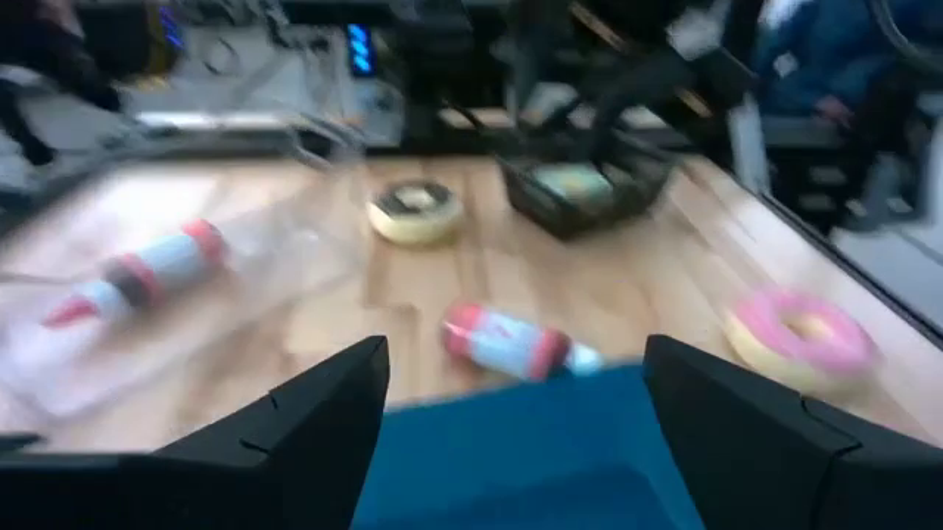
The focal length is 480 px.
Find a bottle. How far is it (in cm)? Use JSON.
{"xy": [519, 348], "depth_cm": 28.1}
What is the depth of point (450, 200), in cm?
43.3
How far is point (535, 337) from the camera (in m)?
0.28
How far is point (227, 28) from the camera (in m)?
4.87
